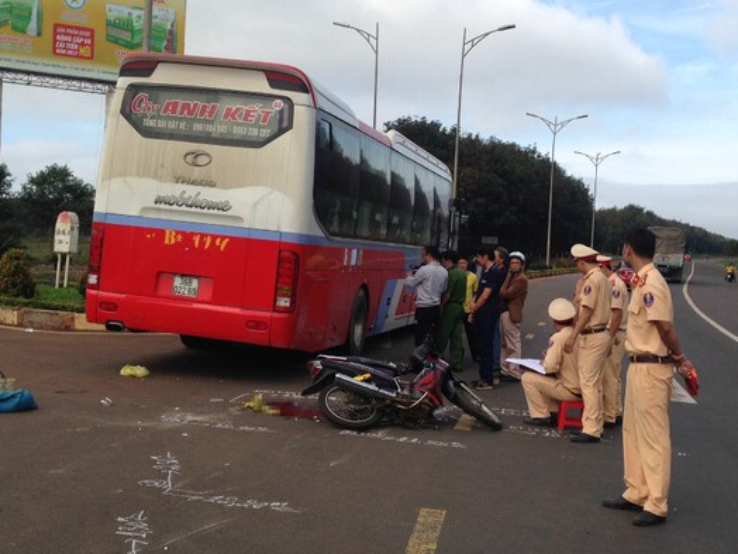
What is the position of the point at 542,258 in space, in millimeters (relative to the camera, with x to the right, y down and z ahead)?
(15595, -1641, 79176)

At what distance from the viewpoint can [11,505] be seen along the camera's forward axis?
5.33m

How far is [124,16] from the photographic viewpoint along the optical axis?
5157cm

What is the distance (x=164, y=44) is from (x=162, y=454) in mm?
48097

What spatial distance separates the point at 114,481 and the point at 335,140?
558 cm

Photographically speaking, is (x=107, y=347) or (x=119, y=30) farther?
(x=119, y=30)

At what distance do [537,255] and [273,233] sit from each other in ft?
233

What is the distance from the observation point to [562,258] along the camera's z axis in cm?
7704

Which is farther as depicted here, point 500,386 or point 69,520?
point 500,386

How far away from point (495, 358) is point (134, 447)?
19.3ft

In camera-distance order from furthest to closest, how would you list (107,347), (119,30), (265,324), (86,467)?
(119,30)
(107,347)
(265,324)
(86,467)

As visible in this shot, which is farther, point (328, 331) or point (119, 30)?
point (119, 30)

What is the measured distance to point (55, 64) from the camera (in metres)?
52.0

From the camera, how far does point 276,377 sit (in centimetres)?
1076

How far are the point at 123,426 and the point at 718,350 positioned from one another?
12.6 meters

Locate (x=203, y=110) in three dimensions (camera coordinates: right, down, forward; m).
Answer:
(-1.82, -1.83, 9.72)

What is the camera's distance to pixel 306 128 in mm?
9550

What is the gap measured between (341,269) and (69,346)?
4.35m

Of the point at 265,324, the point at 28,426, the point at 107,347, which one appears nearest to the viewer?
the point at 28,426

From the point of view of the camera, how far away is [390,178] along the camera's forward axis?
13295 millimetres

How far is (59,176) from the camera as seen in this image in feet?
208

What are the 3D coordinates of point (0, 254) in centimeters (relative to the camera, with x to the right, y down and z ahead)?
(-804, -49, 1934)

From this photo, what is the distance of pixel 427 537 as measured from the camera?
5061 mm
